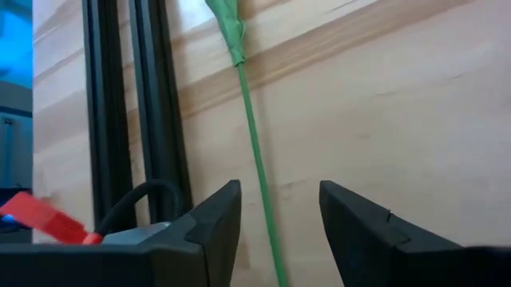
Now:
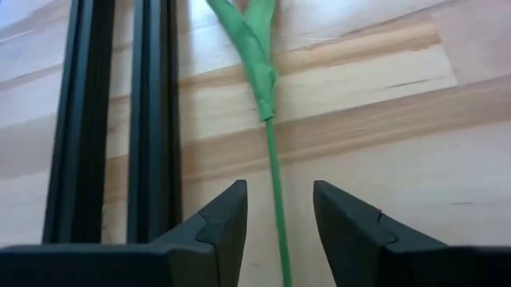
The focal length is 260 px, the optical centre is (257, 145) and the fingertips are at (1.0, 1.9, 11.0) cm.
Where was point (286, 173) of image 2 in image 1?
[259, 95]
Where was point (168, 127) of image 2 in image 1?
[165, 78]
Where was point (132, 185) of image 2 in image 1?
[143, 131]
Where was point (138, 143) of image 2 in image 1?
[144, 98]
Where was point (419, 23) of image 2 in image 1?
out of view
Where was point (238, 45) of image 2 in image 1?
[211, 7]
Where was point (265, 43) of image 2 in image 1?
[231, 1]
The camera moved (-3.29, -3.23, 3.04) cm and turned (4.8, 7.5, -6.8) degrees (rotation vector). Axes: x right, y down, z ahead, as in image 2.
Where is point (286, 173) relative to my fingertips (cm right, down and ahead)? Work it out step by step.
Match in image 1: (259, 95)
Lens distortion: small
Corrected for the turn = (259, 95) rotated by (-4.8, -7.5, 6.8) degrees = (230, 116)
Shift in y = 116 - 173 = -57 px
Pixels from centre = 116 - 145 = -29 px
Depth = (focal length × move down - pixels from centre × move ahead) / shift = (260 × (-3.23) - (-29) × 3.04) / (-57) = (-839.8 - (-88.16)) / (-57) = -751.64 / (-57) = 13.2 cm
Right of the camera = (x - centre x) × depth / focal length = (286 - 257) × 13.2 / 260 = 1.5 cm
Down from the camera = (y - centre y) × depth / focal length = (173 - 145) × 13.2 / 260 = 1.4 cm
From the fingertips = (right, down, depth) - fingertips = (1.5, 1.4, 13.2) - (1.0, 1.9, 11.0) = (0.5, -0.5, 2.2) cm
Is that point where the fingertips would close? no
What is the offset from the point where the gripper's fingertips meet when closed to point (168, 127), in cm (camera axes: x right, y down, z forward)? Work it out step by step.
Match in image 1: (165, 78)
Lens distortion: small
Corrected for the turn = (165, 78) rotated by (-4.8, -7.5, 6.8) degrees = (135, 85)
Shift in y = 85 - 127 = -42 px
Pixels from centre = 85 - 145 = -60 px
Depth = (focal length × move down - pixels from centre × move ahead) / shift = (260 × (-3.23) - (-60) × 3.04) / (-42) = (-839.8 - (-182.4)) / (-42) = -657.4 / (-42) = 15.7 cm
Right of the camera = (x - centre x) × depth / focal length = (168 - 257) × 15.7 / 260 = -5.4 cm
Down from the camera = (y - centre y) × depth / focal length = (127 - 145) × 15.7 / 260 = -1.1 cm
From the fingertips = (right, down, depth) - fingertips = (-5.4, -1.1, 15.7) - (1.0, 1.9, 11.0) = (-6.4, -3.0, 4.7) cm
Is that point where the fingertips would close? no
